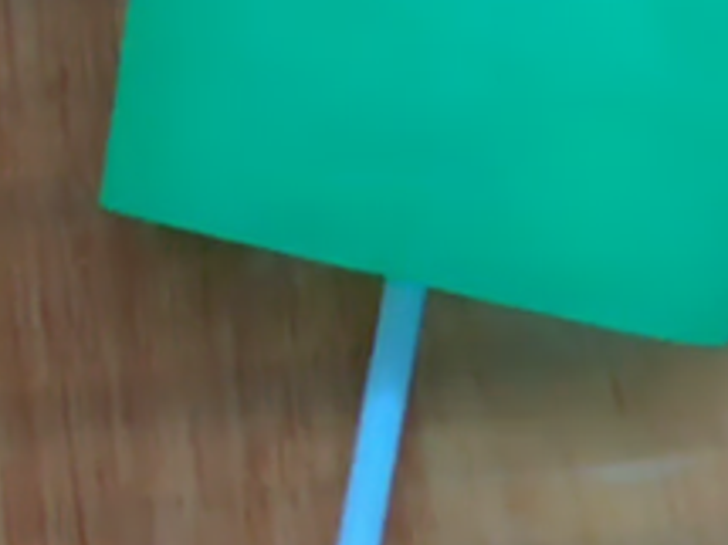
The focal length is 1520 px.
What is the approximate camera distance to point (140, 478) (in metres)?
0.286

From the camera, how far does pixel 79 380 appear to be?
285 mm

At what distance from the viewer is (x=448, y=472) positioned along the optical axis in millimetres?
288

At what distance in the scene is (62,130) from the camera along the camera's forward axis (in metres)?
0.282

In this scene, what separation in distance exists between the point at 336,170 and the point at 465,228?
0.024 m

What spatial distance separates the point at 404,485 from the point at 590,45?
89 millimetres

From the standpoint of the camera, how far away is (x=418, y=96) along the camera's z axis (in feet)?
0.846

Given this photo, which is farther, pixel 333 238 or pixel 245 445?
pixel 245 445

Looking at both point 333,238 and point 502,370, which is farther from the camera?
point 502,370

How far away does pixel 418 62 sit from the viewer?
25.8 cm

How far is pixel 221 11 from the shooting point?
256 millimetres

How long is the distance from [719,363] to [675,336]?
0.027 metres

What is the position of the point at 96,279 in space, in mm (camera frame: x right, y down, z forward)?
(-50, 1, 284)

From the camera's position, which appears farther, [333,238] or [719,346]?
[719,346]

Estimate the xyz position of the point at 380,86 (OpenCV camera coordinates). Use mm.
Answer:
(3, -31, 257)

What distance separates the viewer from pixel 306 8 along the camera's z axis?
0.841 feet

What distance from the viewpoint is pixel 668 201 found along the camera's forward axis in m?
0.262

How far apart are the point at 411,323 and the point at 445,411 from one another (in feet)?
0.060

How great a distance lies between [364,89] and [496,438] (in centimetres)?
7.3

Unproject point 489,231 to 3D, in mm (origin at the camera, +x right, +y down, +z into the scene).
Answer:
(21, -7, 260)

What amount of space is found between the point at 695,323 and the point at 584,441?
0.036 metres
